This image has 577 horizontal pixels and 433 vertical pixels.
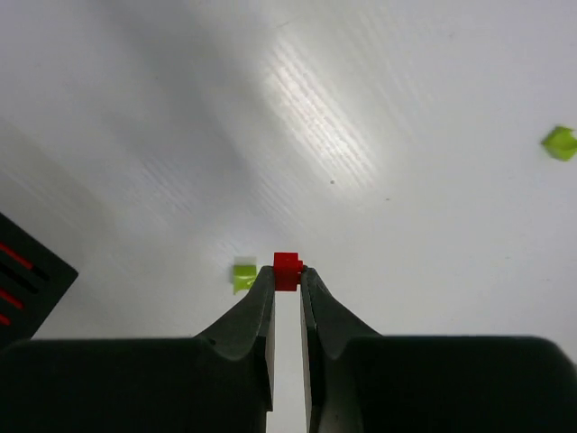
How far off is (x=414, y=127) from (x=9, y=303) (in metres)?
0.24

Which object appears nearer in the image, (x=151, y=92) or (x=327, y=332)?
(x=327, y=332)

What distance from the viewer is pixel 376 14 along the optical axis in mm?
191

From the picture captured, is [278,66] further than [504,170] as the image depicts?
No

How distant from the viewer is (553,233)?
27.0 centimetres

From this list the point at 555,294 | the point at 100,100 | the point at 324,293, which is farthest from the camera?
the point at 555,294

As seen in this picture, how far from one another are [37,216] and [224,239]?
113 mm

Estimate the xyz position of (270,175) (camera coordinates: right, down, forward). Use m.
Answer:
(-0.016, -0.028, 0.221)

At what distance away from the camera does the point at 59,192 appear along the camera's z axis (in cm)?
20.8

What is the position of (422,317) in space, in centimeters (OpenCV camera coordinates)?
(10.4, 7.9, 28.9)

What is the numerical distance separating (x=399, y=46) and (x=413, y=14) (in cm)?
1.7

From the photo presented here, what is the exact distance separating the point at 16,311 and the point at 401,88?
242mm

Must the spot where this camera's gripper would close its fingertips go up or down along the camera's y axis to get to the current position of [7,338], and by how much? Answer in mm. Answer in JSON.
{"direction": "down", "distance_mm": 35}

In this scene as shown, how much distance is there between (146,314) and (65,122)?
0.447 feet

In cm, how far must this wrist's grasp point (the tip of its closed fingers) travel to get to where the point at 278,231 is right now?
9.0

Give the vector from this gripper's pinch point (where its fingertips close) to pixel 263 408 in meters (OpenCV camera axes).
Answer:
(-0.004, 0.021, -0.068)

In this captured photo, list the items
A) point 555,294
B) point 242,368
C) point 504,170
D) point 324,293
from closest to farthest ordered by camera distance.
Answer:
point 242,368, point 324,293, point 504,170, point 555,294

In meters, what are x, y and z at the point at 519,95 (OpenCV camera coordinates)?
(0.141, -0.079, 0.221)

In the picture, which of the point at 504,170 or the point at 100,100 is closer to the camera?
the point at 100,100

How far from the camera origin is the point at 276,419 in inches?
12.58

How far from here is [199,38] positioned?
0.18 meters

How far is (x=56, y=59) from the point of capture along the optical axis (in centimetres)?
17.9

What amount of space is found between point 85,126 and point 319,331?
0.18 metres

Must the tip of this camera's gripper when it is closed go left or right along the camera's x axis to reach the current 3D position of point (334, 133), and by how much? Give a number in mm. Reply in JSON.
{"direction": "right", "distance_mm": 26}

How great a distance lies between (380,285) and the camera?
26.9 cm

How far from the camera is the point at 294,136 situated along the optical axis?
8.38 inches

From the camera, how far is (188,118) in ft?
0.66
